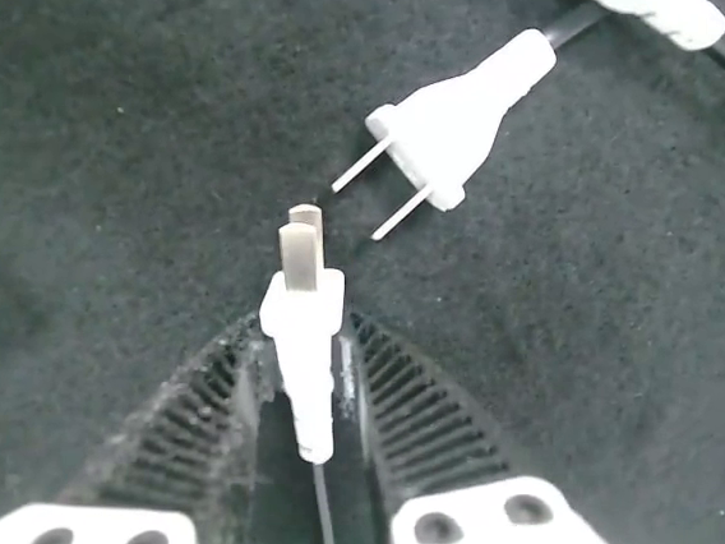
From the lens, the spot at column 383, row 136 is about 11.3 cm away.
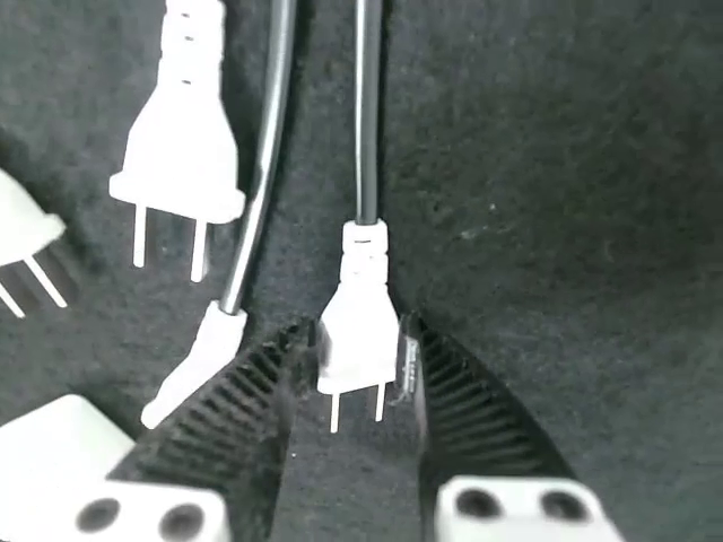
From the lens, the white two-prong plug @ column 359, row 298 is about 11.8 cm away.
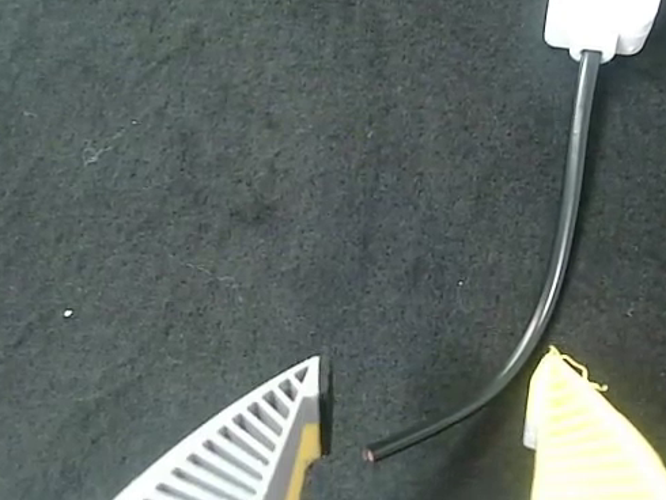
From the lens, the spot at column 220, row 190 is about 18.6 cm away.
